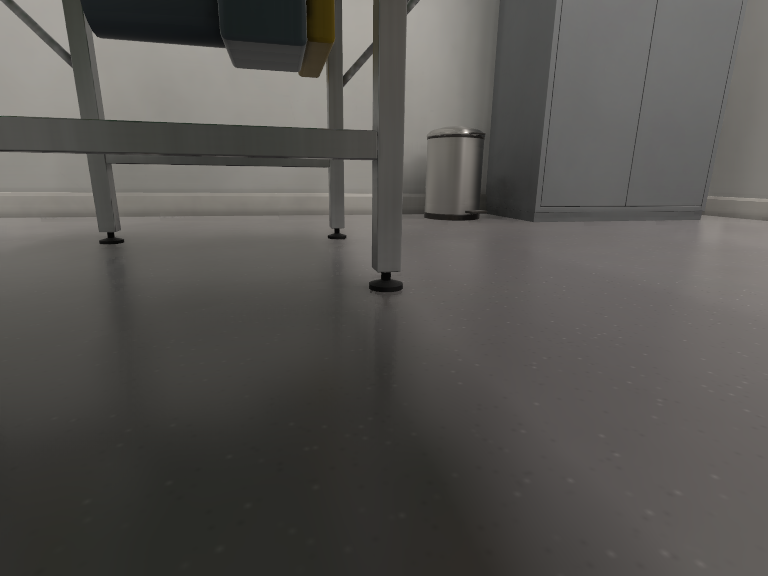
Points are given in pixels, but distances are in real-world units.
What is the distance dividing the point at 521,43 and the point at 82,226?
1.853 m

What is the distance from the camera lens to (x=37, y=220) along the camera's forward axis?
159.8 cm

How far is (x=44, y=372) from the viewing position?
1.245 feet

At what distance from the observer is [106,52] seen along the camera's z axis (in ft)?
5.363

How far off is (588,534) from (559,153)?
5.761 feet

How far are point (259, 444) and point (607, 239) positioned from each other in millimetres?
1287

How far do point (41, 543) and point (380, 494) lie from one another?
16.9cm

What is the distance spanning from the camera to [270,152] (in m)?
0.574

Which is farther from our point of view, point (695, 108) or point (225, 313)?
point (695, 108)

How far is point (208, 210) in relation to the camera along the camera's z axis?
1852mm

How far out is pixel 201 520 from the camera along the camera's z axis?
219 millimetres

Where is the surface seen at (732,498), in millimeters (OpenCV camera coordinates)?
(199, 120, 239)

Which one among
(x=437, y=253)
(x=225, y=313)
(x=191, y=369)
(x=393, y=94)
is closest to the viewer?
(x=191, y=369)

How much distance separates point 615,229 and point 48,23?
7.383 feet

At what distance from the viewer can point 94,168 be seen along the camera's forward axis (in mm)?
1032

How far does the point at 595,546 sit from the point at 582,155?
1.826 metres

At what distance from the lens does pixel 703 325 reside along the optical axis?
0.526 meters

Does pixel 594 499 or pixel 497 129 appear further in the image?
pixel 497 129

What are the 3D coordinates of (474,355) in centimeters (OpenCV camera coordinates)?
(9.2, 6.9, 42.8)

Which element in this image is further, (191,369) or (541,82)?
(541,82)

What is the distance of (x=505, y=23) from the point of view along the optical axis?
6.233 ft

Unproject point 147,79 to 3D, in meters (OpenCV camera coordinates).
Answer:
(-0.953, -0.840, 1.689)

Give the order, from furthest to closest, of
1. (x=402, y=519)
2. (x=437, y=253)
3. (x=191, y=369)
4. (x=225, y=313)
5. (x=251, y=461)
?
(x=437, y=253) → (x=225, y=313) → (x=191, y=369) → (x=251, y=461) → (x=402, y=519)
